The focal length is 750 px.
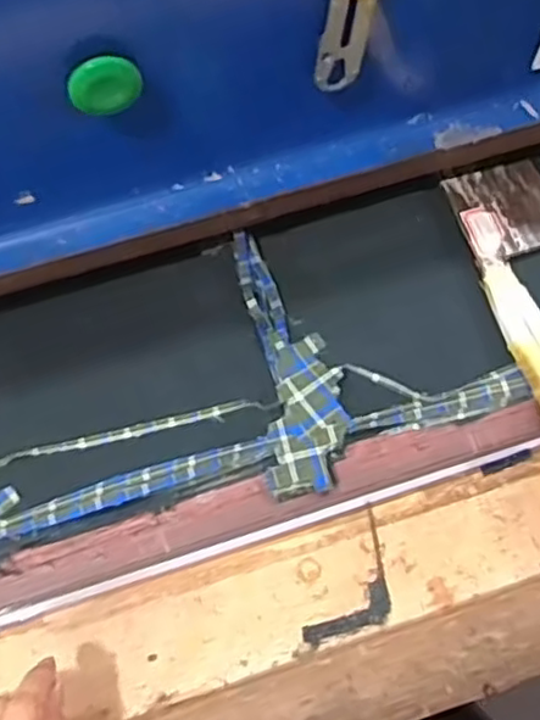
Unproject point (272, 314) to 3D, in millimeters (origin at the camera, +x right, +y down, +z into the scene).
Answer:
(2, -34, 553)

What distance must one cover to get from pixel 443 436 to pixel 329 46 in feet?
0.880

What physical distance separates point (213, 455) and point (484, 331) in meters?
0.214

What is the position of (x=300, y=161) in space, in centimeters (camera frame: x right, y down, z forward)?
(2.2, -14.0, 52.1)

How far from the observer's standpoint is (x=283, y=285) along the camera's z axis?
0.563 metres

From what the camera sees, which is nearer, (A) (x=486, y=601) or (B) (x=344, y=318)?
(A) (x=486, y=601)

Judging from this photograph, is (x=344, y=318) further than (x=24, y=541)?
Yes

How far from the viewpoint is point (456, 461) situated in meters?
0.523

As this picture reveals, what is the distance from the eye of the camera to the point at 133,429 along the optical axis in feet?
1.733

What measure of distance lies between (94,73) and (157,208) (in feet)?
0.437

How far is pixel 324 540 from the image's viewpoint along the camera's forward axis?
530 millimetres

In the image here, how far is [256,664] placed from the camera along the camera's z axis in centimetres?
50.3

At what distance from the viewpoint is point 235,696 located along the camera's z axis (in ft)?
1.518

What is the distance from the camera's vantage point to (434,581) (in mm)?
518

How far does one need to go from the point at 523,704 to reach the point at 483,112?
1282 mm

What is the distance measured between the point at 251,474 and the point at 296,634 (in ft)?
0.354

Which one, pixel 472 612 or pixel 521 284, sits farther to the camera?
pixel 521 284

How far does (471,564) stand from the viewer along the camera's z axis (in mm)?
520

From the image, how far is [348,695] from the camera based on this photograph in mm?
463

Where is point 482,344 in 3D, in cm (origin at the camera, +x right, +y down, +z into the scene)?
(15.3, -1.2, 54.0)

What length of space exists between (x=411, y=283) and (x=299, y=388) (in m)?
0.120
